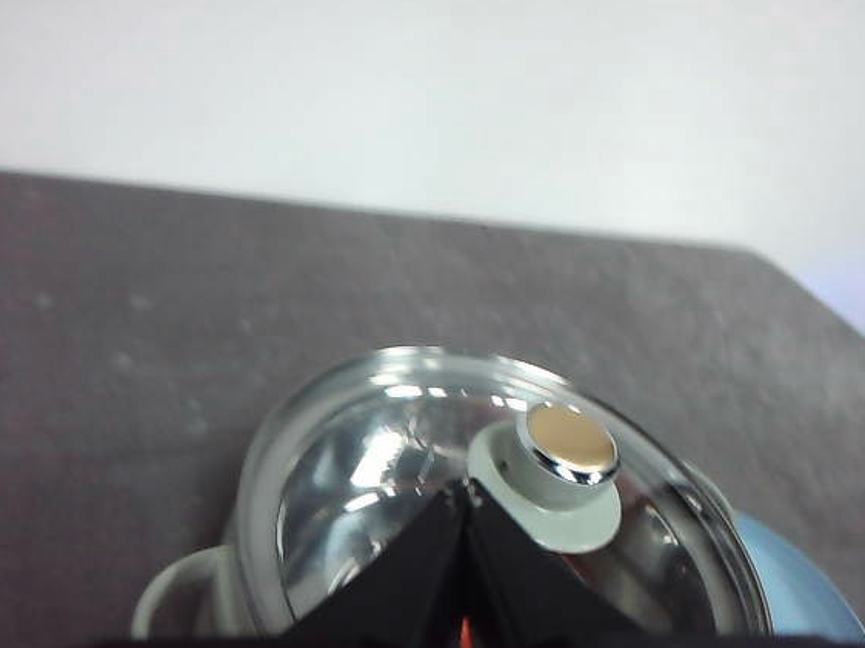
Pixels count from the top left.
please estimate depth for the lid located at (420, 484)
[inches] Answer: 14.3 inches
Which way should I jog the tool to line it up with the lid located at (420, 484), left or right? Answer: left
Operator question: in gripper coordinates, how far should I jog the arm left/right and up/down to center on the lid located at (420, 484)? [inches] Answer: left: 0.9 inches, down: 4.5 inches
